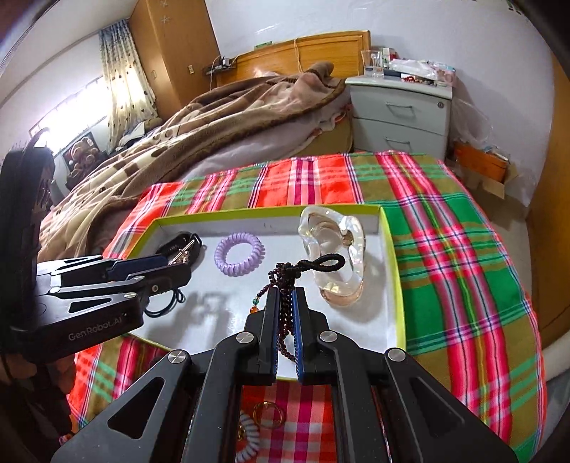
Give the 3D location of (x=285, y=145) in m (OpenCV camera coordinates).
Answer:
(0.007, -0.279, 0.609)

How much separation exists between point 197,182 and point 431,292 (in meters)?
0.380

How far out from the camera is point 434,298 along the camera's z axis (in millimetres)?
144

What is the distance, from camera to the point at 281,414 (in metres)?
0.115

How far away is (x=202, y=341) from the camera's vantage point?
0.161 meters

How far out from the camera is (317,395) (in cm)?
12.0

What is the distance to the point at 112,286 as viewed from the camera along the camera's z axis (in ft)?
0.317

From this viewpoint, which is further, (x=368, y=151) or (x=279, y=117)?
(x=368, y=151)

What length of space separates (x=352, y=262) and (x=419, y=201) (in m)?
0.143

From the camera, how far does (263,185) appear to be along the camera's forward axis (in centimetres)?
30.2

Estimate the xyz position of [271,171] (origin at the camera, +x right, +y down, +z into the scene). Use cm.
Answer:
(-1.9, -10.6, 33.3)

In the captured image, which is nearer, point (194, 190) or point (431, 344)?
point (431, 344)

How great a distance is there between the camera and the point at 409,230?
0.658 feet

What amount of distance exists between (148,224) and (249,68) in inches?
64.02

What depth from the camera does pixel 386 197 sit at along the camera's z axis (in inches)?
9.51

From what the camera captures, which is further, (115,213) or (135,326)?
(115,213)

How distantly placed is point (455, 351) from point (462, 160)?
95.7cm

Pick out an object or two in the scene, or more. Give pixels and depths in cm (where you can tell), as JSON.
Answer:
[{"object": "plaid cloth", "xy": [445, 249], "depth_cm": 17.0}, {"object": "dark red bead bracelet", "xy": [285, 285]}]
